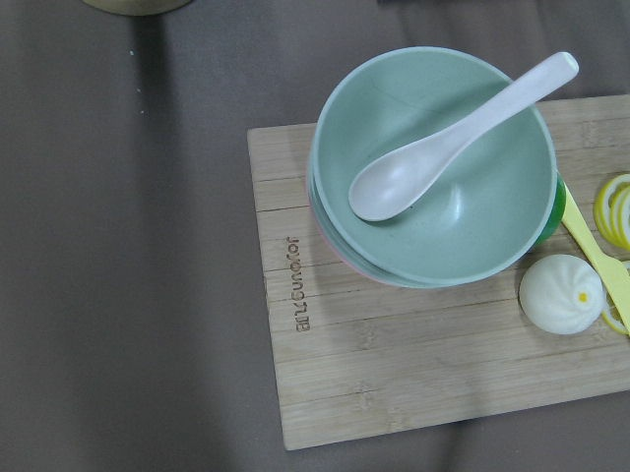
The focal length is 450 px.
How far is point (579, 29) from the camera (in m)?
0.393
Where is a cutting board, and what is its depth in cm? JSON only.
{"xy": [375, 359], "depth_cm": 34.1}
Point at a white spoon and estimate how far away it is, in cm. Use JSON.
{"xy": [397, 179], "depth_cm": 28.3}
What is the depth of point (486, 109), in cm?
25.8
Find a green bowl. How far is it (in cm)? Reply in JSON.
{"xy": [484, 211], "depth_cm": 28.6}
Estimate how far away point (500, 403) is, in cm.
35.1
